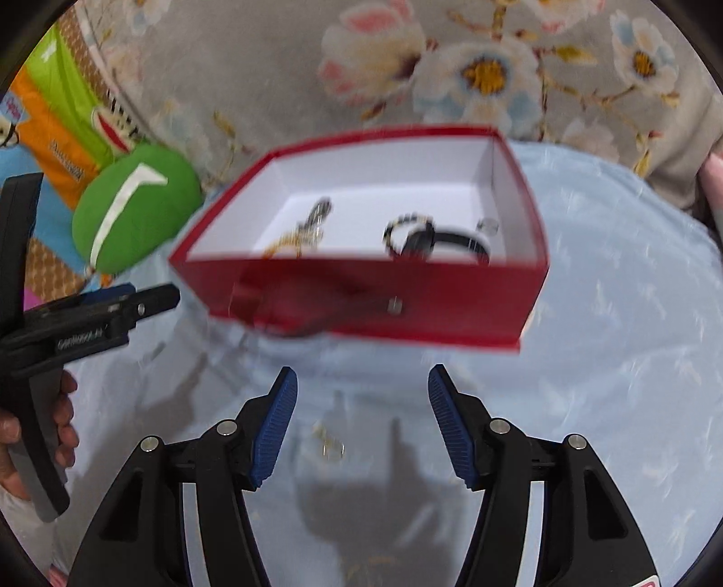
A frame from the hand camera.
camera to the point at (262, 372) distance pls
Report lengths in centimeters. That's 23.1 cm.
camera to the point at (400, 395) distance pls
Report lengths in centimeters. That's 19.6 cm.
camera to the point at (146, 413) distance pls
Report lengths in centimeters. That's 21.7 cm.
